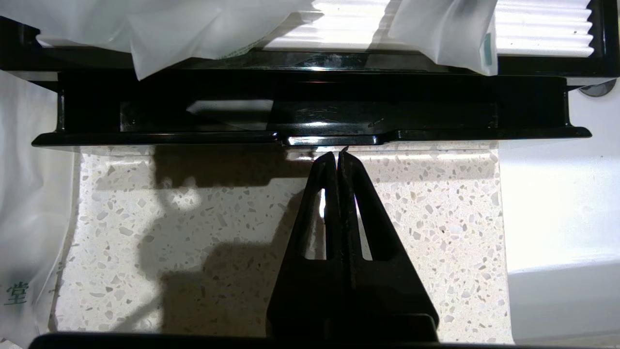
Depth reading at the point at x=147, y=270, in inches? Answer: approx. 6.4 inches
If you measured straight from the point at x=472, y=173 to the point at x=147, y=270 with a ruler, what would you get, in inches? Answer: approx. 7.6 inches
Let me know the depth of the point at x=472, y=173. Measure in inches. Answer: approx. 7.4 inches
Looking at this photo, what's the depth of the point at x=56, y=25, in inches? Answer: approx. 3.1 inches
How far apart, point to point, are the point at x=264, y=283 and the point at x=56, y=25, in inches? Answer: approx. 5.4 inches
